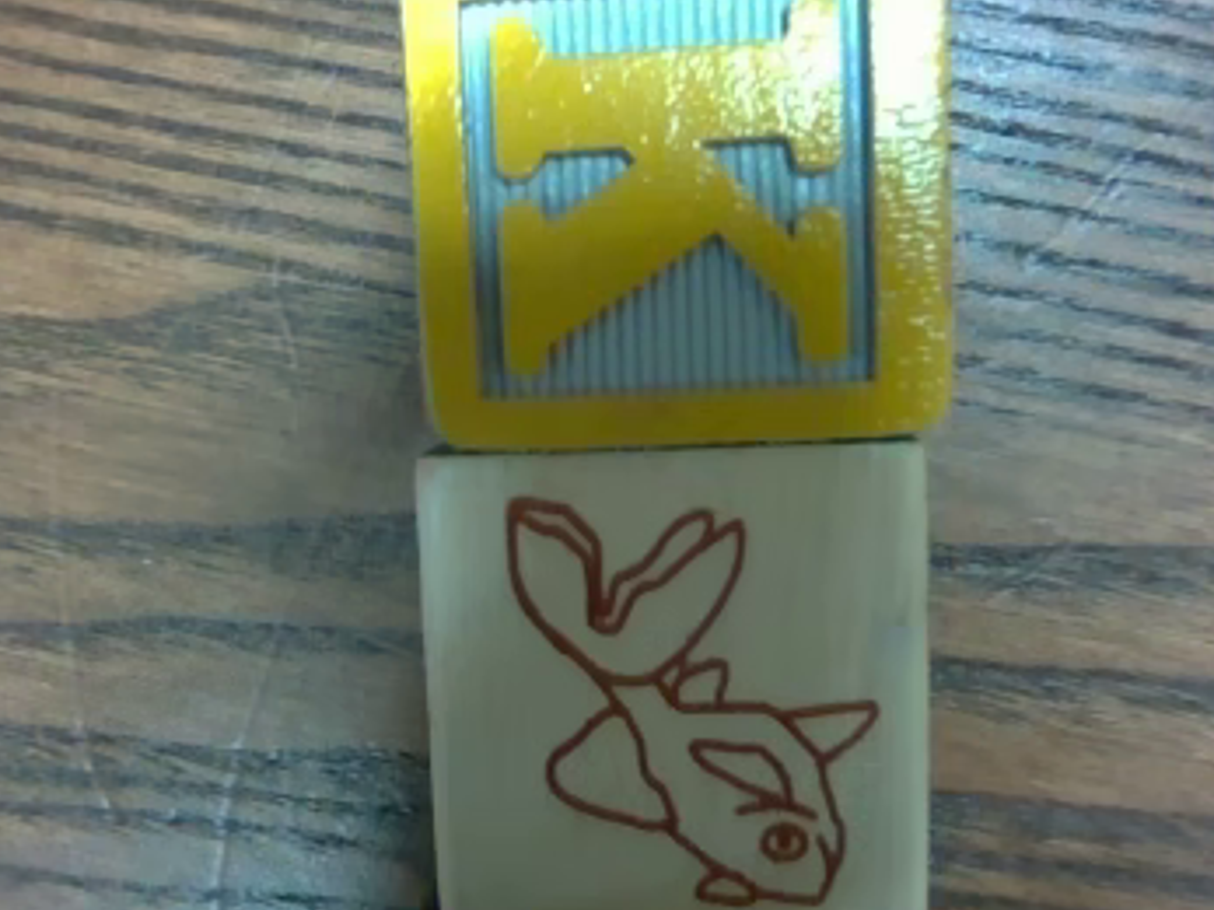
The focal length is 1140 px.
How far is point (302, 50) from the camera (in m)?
0.096
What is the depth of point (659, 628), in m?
0.067
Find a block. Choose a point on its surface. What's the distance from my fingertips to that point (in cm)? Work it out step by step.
Where the fingertips would meet: at (519, 884), depth ≈ 9.5 cm
Block: at (676, 593), depth ≈ 6.6 cm
Forward = object depth − fingertip depth = 6.6 − 9.5 = -2.9 cm
Right of the fingertips ≈ 0.9 cm
Down from the fingertips ≈ -2.8 cm
Straight-line distance = √(forward² + right² + down²) = √((-2.9)² + 0.9² + (-2.8)²) = 4.1 cm
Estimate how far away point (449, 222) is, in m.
0.065
